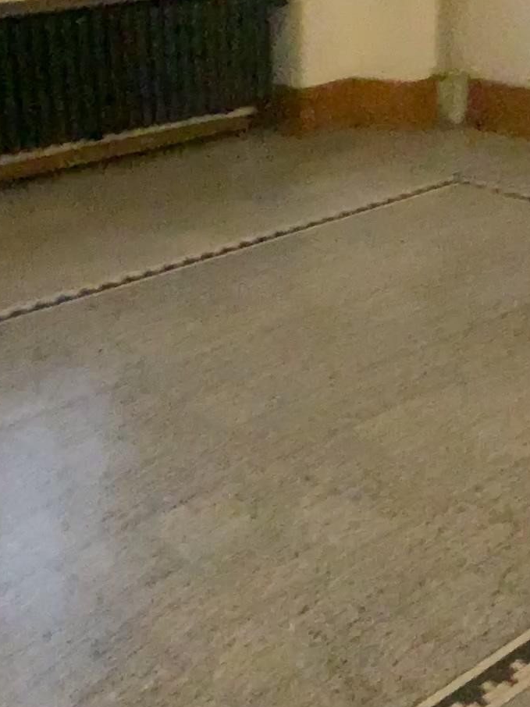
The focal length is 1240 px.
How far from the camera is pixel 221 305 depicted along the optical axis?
3.82m

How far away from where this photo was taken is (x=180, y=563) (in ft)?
8.40

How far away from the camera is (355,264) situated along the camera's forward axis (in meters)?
4.12

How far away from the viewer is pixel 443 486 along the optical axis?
111 inches

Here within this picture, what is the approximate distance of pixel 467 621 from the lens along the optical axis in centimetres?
235

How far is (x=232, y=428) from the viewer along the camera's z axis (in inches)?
122

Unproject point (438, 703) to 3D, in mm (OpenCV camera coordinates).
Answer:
(296, 597, 2137)

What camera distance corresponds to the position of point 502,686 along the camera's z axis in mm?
2171

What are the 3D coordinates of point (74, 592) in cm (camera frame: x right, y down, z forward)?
(-37, 47, 248)

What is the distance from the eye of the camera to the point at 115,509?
276cm

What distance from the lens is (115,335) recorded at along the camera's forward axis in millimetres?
3639
